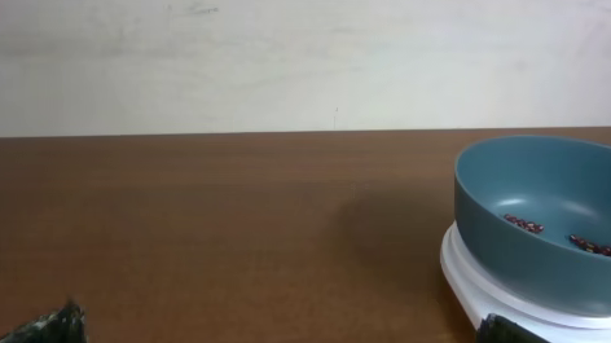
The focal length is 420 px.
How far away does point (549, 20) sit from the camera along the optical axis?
60.5 centimetres

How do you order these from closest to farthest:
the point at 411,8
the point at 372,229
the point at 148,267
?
the point at 148,267
the point at 372,229
the point at 411,8

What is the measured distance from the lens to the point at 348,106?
0.63 meters

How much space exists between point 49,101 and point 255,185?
33.0 centimetres

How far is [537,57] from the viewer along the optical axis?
2.061ft

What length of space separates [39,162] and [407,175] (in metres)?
0.47

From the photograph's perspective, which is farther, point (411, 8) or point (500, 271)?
point (411, 8)

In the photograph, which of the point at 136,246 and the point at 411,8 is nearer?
the point at 136,246

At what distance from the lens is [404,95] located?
63.1cm

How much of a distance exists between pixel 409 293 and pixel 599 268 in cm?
13.9

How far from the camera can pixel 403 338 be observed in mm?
304

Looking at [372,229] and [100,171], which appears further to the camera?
[100,171]

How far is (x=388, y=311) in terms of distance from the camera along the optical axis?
0.33 meters

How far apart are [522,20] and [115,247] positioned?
59.5 cm

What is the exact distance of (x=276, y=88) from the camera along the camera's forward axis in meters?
0.60

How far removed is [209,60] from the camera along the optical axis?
57.3 centimetres

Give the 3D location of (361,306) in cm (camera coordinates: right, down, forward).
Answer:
(4.4, 10.6, 33.0)

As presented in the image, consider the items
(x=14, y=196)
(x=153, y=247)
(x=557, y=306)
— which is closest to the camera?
(x=557, y=306)

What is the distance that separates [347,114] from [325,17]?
0.468 ft

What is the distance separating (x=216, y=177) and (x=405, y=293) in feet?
0.86

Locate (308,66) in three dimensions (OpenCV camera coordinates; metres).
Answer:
(0.004, -0.146, 0.594)

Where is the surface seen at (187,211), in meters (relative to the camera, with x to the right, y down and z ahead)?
(-0.125, 0.042, 0.437)

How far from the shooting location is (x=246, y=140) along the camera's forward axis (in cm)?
60.2
